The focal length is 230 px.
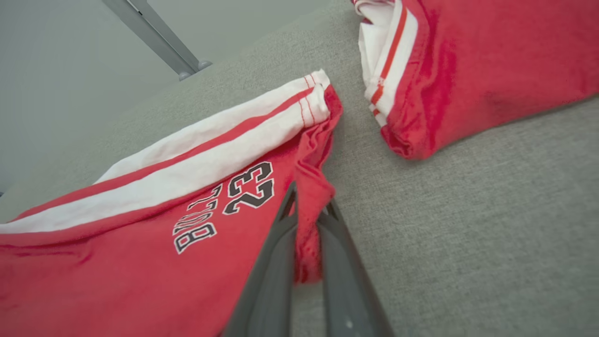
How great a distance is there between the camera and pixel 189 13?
511 millimetres

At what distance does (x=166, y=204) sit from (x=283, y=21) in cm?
55.0

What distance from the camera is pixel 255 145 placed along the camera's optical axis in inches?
5.48

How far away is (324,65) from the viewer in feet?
0.64

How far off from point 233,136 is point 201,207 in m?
0.05

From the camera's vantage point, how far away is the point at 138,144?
24.8cm

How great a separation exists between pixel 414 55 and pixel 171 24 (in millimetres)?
599

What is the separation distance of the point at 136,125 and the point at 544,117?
0.37 metres

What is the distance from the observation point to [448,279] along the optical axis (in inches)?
3.83

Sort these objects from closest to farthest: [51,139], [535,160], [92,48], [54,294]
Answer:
[535,160] < [54,294] < [92,48] < [51,139]

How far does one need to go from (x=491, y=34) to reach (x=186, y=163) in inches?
7.53

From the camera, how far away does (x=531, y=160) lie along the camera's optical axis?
10.6 centimetres

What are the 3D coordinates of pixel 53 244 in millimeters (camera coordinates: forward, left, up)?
(161, 178, -56)

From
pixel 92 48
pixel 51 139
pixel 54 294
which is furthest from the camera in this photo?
pixel 51 139

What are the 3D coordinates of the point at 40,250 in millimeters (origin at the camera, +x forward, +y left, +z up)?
(165, 194, -63)

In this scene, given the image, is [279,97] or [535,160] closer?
[535,160]

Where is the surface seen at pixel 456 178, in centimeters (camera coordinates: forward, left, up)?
(11.4, -7.9, -0.5)

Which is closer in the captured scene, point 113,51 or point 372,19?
point 372,19

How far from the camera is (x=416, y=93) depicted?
112 millimetres

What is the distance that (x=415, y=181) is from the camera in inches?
4.75

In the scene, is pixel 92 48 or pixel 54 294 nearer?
pixel 54 294

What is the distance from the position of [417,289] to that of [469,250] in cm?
2.8

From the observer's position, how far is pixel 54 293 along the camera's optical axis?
0.469ft
